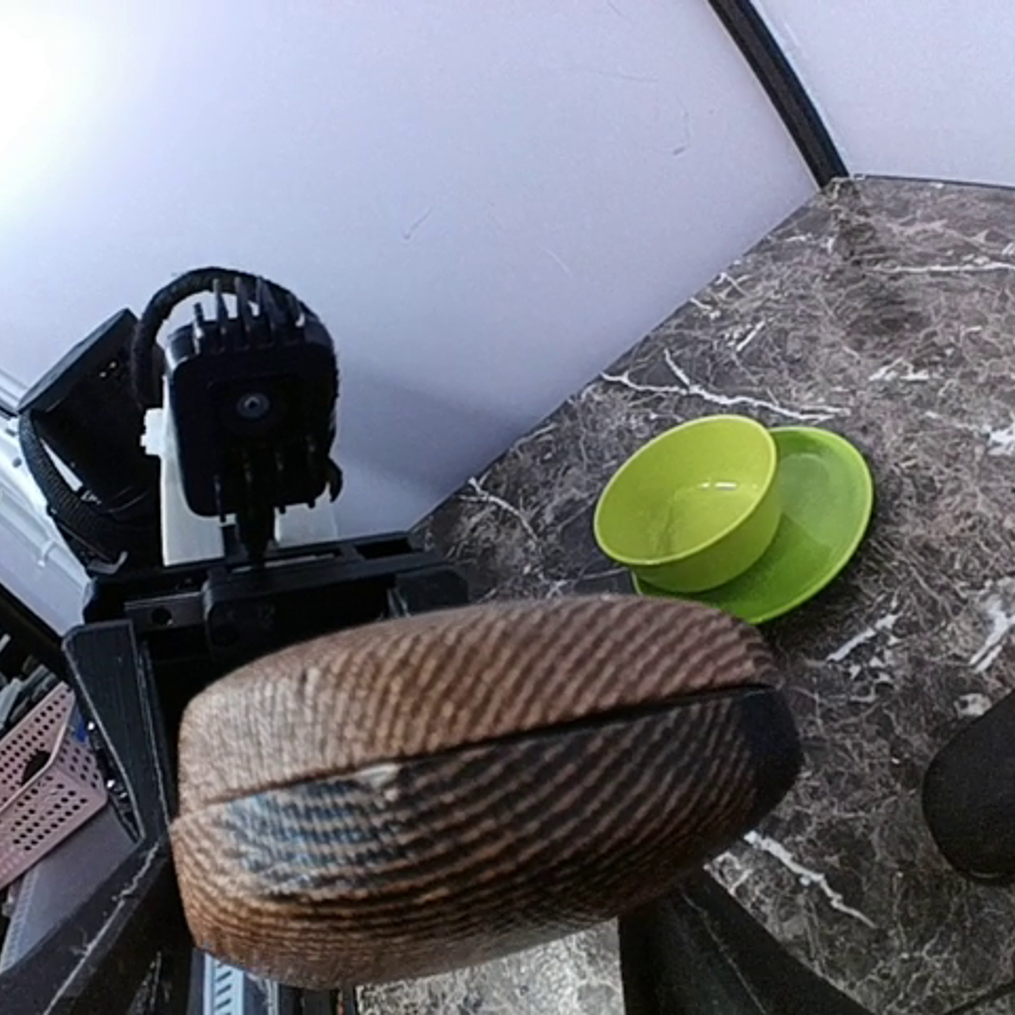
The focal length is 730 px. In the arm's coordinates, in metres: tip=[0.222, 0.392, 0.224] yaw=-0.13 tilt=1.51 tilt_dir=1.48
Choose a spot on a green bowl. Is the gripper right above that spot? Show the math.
Green bowl: at (688, 512)
Where the gripper would land: below the picture
Error right in the picture ≈ 0.065 m
Error up in the picture ≈ 0.303 m
Picture right, in the arm's axes = (cos(yaw), sin(yaw)) = (cos(-0.13), sin(-0.13)) = (0.992, -0.130)
Picture up, in the arm's axes = (-sin(yaw), cos(yaw)) = (0.130, 0.992)
Move = error right × picture right + error up × picture up = 0.065 × (0.992, -0.130) + 0.303 × (0.130, 0.992) = (0.104, 0.292) m
New position = tip + move = (0.222, 0.392) + (0.104, 0.292) = (0.326, 0.684) m
Distance to move = √(0.104² + 0.292²) = 0.310 m
Lined up (within 0.02 m)? 0.310 ≥ 0.02, so no
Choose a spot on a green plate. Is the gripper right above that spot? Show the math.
Green plate: at (825, 476)
Where the gripper would land: below the picture
Error right in the picture ≈ 0.144 m
Error up in the picture ≈ 0.268 m
Picture right, in the arm's axes = (cos(yaw), sin(yaw)) = (cos(-0.13), sin(-0.13)) = (0.992, -0.130)
Picture up, in the arm's axes = (-sin(yaw), cos(yaw)) = (0.130, 0.992)
Move = error right × picture right + error up × picture up = 0.144 × (0.992, -0.130) + 0.268 × (0.130, 0.992) = (0.178, 0.247) m
New position = tip + move = (0.222, 0.392) + (0.178, 0.247) = (0.400, 0.639) m
Distance to move = √(0.178² + 0.247²) = 0.304 m
Lined up (within 0.02 m)? 0.304 ≥ 0.02, so no
